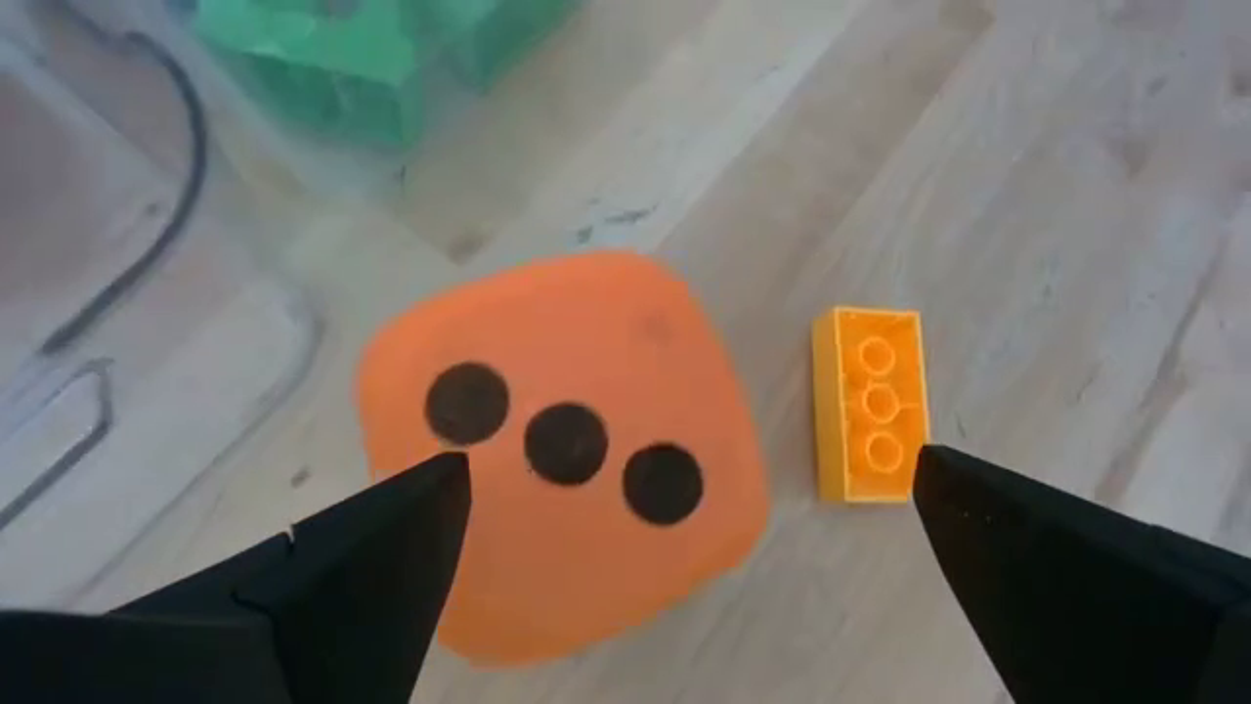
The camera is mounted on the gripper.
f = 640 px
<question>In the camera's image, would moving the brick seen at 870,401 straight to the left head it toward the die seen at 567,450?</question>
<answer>Yes.</answer>
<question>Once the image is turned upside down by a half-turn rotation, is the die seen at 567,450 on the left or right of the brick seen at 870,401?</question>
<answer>Right.</answer>
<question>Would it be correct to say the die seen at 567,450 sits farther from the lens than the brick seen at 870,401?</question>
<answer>No.</answer>
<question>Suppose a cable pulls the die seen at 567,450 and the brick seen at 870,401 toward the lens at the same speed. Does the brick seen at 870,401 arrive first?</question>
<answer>No.</answer>
